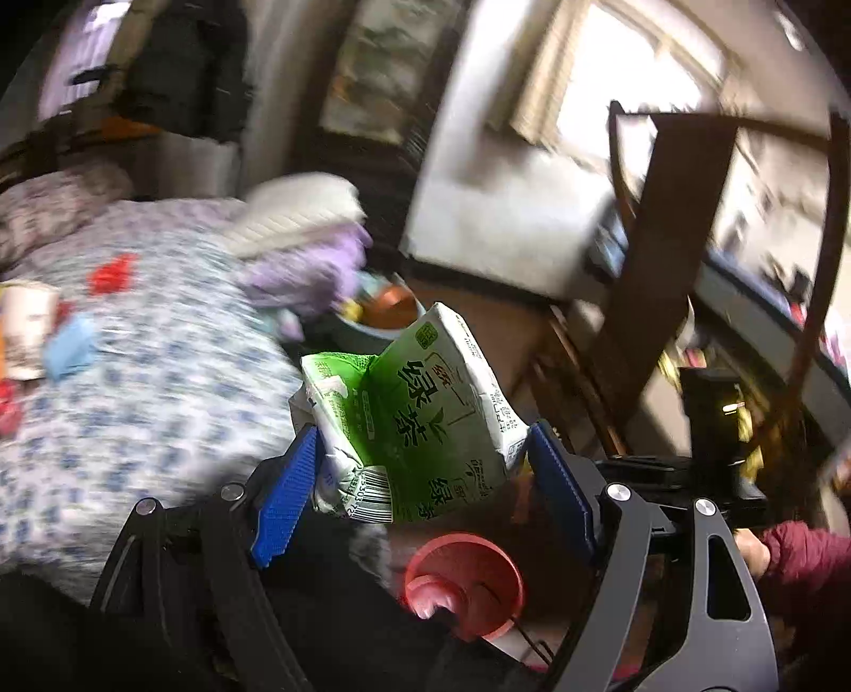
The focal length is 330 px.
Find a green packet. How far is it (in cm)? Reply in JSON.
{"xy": [418, 426], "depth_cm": 11.9}
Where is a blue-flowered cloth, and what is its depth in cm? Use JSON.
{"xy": [173, 414], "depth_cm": 19.0}
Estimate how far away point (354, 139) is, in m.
1.118
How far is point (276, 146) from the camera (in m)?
1.169
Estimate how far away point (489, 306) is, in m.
1.727
